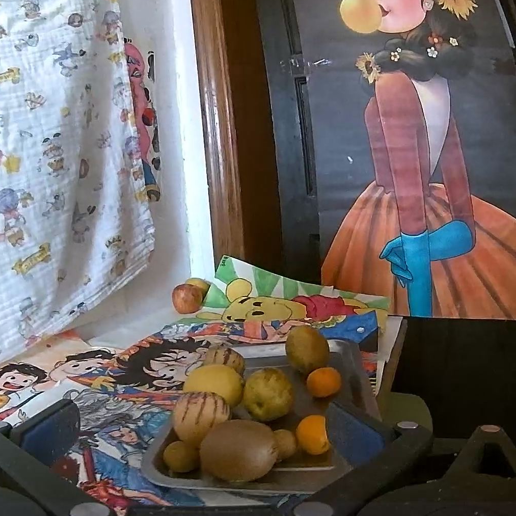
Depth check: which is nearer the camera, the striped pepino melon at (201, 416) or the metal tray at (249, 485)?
metal tray

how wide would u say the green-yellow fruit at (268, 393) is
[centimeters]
5.1

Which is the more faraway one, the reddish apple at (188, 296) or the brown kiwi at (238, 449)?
reddish apple

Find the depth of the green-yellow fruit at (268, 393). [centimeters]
33.8

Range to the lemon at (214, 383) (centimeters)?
36.2

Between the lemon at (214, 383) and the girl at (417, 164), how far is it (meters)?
0.772

